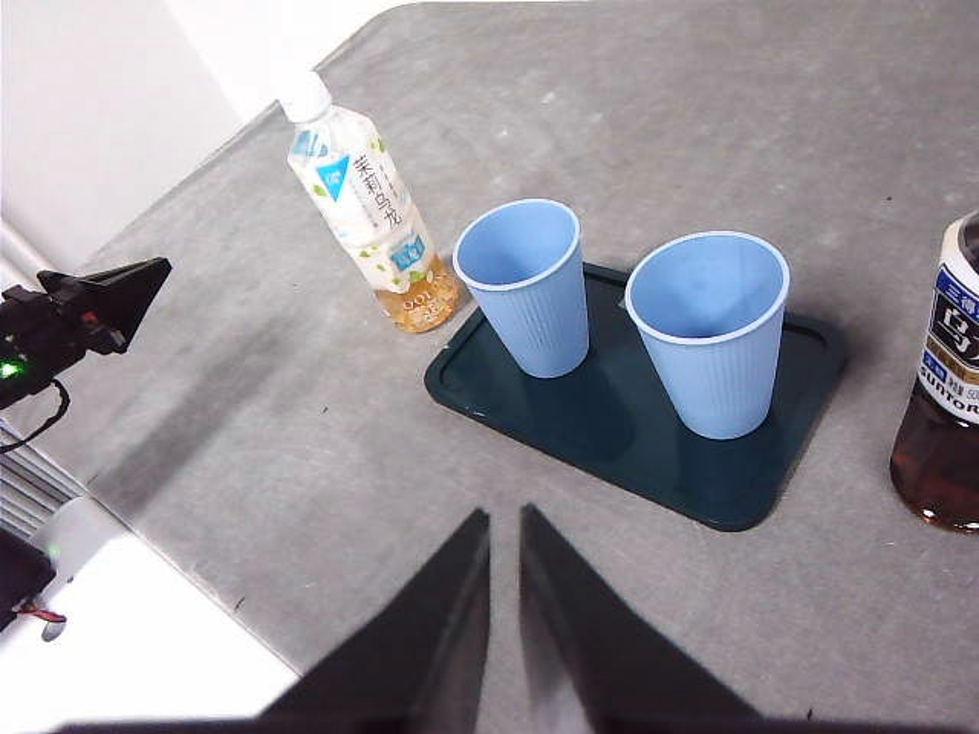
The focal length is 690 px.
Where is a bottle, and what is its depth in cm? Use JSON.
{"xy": [341, 161], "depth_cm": 42.9}
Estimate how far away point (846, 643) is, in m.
0.336
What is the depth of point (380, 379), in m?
0.549
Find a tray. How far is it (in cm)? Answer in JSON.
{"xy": [603, 419], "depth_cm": 45.4}
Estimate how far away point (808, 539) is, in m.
0.372
